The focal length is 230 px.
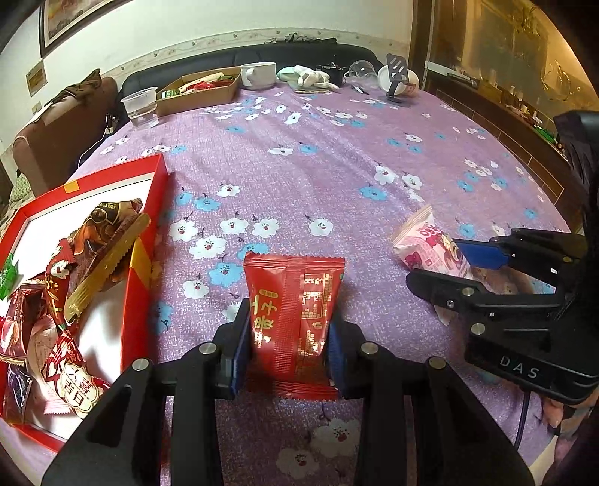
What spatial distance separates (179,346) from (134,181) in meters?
0.198

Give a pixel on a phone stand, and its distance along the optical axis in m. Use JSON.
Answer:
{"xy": [396, 80], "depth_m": 0.388}

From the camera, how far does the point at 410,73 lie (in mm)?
422

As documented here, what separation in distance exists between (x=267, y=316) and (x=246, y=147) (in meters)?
0.215

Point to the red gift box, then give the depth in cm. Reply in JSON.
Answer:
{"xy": [148, 239], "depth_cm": 14.5}

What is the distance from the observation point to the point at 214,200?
0.191m

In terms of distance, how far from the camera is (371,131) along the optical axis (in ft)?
0.951

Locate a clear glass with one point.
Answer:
(361, 69)

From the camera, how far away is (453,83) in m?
0.790

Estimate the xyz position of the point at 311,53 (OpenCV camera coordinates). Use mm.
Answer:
(152, -1243, 1105)

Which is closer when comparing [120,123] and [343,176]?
[343,176]

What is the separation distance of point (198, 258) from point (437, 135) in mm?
418

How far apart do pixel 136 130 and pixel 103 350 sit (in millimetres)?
403

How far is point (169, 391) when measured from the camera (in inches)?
2.49

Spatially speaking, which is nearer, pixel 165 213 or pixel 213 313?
pixel 213 313

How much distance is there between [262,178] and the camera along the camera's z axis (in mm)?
212

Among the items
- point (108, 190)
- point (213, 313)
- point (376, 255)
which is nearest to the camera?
point (213, 313)

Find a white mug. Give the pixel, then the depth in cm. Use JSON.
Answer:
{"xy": [258, 75], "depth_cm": 41.8}

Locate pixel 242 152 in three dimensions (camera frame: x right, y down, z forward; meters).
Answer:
(-0.052, -0.106, 0.245)

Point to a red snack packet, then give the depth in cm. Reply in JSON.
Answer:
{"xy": [294, 310], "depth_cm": 10.3}

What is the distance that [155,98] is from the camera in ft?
1.050

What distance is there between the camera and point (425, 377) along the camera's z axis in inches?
2.37

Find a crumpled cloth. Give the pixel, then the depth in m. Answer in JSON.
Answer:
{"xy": [307, 76], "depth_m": 0.419}
